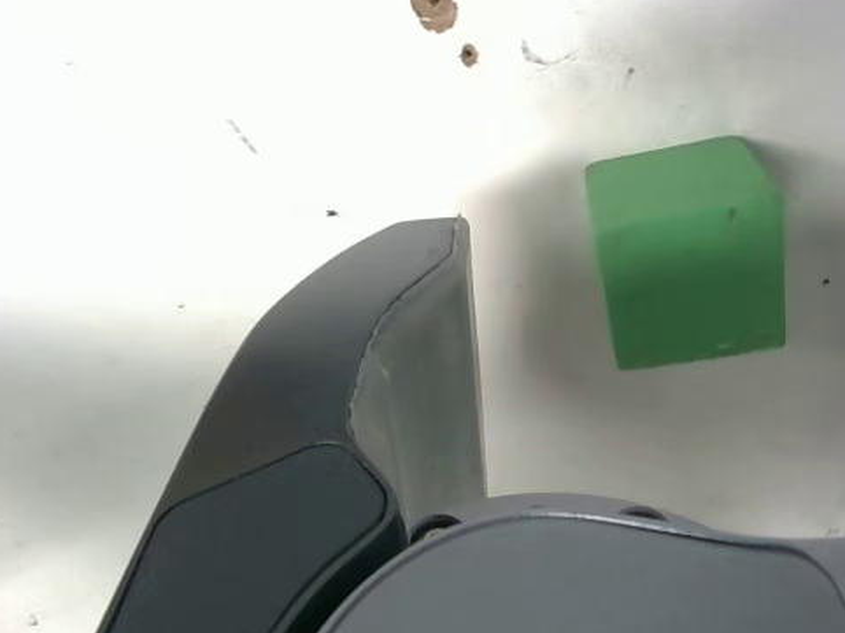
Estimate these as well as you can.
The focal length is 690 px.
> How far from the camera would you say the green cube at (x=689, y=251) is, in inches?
Looks like 6.0 in.
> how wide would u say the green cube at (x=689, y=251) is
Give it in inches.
Best guess: 1.6 in.
